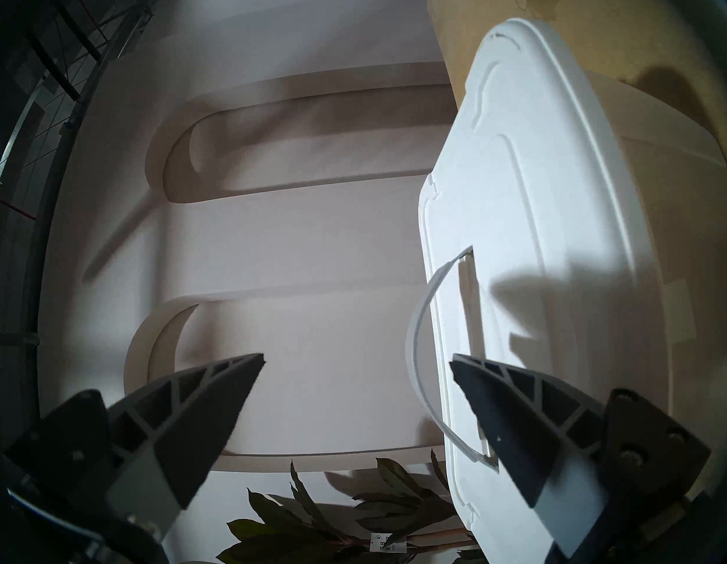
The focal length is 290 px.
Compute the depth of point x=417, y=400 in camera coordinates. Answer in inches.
roughly 52.9in
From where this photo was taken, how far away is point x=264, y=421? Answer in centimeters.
roughly 134.4cm
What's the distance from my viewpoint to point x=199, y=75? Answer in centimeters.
roughly 162.1cm
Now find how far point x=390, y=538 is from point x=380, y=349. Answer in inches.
roughly 30.3in
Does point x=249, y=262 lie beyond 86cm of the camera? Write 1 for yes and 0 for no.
1
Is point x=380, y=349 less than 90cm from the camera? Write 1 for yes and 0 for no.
0
